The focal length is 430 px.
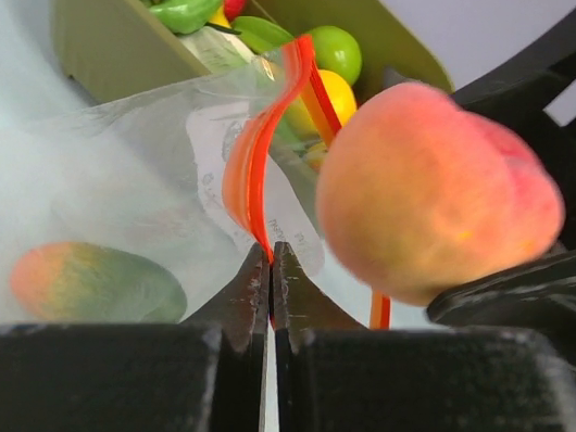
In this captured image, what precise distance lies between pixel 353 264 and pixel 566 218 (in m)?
0.097

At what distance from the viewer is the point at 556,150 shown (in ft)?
0.589

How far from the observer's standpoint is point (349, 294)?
487 millimetres

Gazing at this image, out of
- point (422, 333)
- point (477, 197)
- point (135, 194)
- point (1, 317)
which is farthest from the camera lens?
point (135, 194)

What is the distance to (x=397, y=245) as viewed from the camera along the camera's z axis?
0.445 feet

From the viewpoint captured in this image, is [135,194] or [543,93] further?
[135,194]

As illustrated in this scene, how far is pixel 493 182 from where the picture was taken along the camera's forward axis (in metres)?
0.123

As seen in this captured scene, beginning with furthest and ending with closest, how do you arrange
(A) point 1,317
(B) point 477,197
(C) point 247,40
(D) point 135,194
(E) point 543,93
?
(C) point 247,40, (D) point 135,194, (A) point 1,317, (E) point 543,93, (B) point 477,197

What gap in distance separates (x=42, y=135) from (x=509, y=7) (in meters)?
0.683

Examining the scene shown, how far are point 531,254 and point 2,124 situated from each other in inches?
16.45

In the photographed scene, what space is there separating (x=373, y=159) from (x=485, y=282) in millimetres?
51

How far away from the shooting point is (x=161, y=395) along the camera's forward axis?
0.031 m

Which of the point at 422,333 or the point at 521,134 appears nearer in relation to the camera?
the point at 422,333

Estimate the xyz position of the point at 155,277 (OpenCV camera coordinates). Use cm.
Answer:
(-11.2, 5.1, 35.8)

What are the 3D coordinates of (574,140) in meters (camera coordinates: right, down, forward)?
(0.118, -0.031, 0.175)

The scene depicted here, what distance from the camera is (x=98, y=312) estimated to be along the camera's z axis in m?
0.328

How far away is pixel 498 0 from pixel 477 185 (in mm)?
691

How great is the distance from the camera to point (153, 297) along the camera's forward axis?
34.8 centimetres

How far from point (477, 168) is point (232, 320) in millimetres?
87

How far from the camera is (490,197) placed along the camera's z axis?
0.122 metres

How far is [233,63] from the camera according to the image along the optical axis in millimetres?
399

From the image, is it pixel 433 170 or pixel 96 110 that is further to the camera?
pixel 96 110

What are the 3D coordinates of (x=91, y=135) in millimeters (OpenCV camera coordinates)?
(-188, -78, 395)
